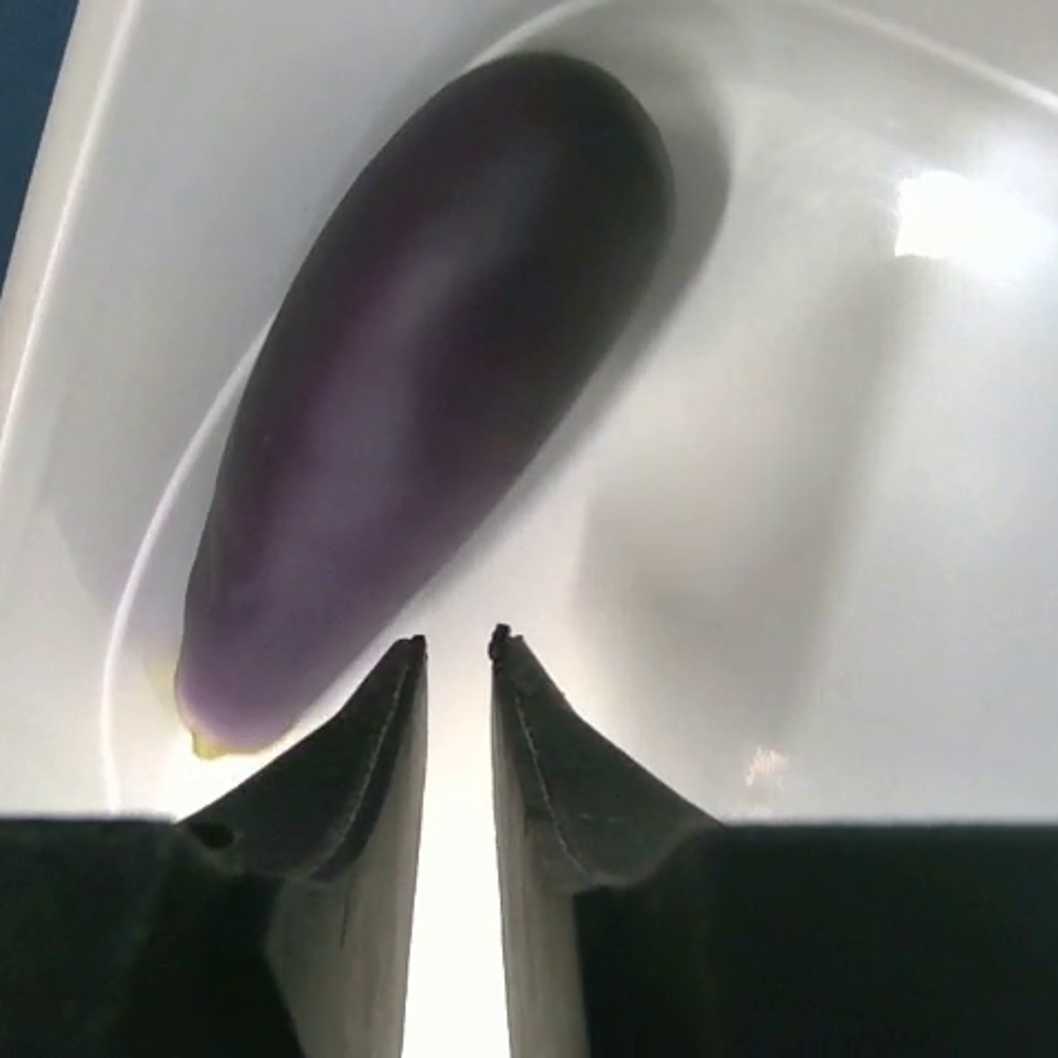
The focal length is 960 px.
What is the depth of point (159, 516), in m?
0.195
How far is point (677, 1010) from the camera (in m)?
0.037
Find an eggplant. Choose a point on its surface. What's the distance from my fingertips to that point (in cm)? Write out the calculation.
Where the fingertips would meet: at (456, 661), depth ≈ 14.9 cm
Eggplant: at (477, 270), depth ≈ 14.1 cm
Forward = object depth − fingertip depth = 14.1 − 14.9 = -0.8 cm
Right of the fingertips ≈ 0.3 cm
Down from the fingertips ≈ -5.9 cm
Distance = √(forward² + right² + down²) = √((-0.8)² + 0.3² + (-5.9)²) = 6.0 cm
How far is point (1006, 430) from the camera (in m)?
0.147
